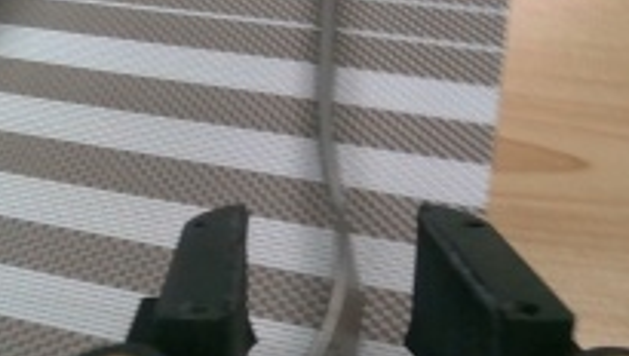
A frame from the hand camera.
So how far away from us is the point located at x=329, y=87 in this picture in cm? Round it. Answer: 17 centimeters
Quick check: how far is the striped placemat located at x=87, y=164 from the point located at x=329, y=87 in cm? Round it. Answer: 6 centimeters
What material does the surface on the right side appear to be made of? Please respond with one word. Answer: Wood
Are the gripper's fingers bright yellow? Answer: No, they are black.
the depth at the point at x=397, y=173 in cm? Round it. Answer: 15 centimeters
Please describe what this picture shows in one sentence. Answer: A long, thin grey object lies across a grey-brown and white striped mat on a wooden surface, with two dark gripper fingers visible at the bottom of the view.
